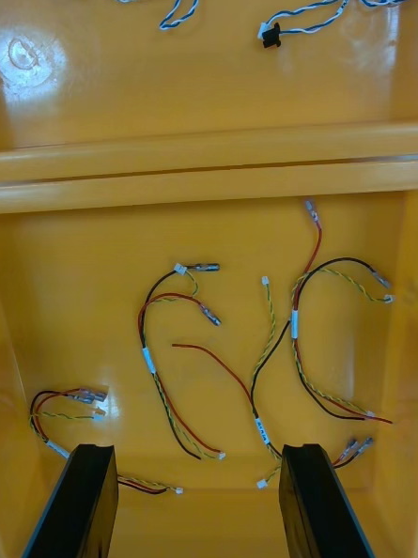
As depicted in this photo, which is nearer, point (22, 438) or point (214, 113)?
point (214, 113)

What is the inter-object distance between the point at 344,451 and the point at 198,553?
0.480 ft

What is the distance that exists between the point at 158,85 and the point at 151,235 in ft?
0.319

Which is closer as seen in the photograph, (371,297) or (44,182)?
(44,182)

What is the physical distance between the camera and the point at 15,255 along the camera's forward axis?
27.3cm

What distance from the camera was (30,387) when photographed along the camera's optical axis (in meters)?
0.310

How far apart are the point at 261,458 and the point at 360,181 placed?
251mm

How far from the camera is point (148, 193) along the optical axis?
193 millimetres

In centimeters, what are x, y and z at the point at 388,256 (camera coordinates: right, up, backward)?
(12.7, 1.6, -26.5)

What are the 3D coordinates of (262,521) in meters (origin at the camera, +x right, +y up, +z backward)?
(0.046, -0.207, -0.316)

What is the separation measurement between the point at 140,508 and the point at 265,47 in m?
0.378

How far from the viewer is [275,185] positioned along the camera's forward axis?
0.190 m

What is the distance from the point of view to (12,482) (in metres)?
0.297

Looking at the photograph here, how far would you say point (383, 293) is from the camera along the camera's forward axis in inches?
10.74

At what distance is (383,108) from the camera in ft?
0.769

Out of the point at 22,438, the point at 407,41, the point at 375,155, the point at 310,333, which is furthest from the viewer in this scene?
the point at 22,438

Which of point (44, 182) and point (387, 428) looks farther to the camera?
point (387, 428)

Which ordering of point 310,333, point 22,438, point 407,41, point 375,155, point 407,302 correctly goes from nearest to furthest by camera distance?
point 375,155, point 407,41, point 407,302, point 310,333, point 22,438

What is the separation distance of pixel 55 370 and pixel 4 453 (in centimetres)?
7.4

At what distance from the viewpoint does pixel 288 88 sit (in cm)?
23.2

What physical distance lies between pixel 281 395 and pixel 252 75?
237 mm

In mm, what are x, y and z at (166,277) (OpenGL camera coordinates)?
(-31, 1, -274)

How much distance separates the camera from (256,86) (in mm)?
231
